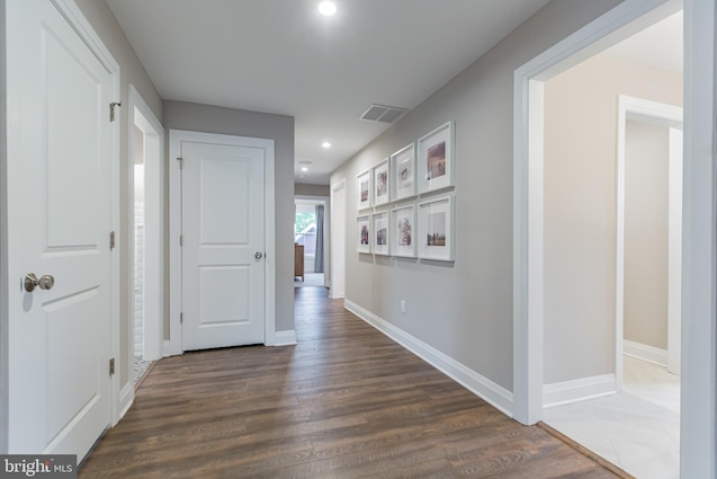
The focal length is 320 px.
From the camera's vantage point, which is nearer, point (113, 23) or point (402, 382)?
point (113, 23)

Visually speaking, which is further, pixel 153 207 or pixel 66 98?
pixel 153 207

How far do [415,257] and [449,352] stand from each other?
913 mm

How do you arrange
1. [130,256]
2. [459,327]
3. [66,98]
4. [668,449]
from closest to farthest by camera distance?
1. [66,98]
2. [668,449]
3. [130,256]
4. [459,327]

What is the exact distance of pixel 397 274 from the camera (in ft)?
11.6

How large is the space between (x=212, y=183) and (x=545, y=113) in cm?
285

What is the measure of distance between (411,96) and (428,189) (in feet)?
2.85

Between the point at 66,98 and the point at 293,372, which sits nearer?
the point at 66,98

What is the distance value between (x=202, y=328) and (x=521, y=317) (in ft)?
9.15

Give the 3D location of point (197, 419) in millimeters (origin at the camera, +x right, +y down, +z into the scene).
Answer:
(-954, 1070, 1920)

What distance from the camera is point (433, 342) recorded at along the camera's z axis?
9.30ft

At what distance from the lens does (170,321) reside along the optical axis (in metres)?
3.01

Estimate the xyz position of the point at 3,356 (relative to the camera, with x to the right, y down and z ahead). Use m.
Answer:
(-1.12, 0.37, 1.02)

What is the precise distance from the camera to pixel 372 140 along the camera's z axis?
13.8 feet

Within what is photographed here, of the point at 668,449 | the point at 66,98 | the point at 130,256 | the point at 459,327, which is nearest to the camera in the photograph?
the point at 66,98

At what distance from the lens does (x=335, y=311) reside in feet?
16.2

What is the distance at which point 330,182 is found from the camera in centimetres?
644

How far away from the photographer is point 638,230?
3.00 metres

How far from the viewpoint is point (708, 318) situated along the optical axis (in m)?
1.11

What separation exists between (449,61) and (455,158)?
0.69m

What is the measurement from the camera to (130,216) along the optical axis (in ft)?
6.86

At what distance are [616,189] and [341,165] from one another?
3.93 m

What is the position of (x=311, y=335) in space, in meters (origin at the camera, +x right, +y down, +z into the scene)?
(-0.54, 1.09, 3.68)
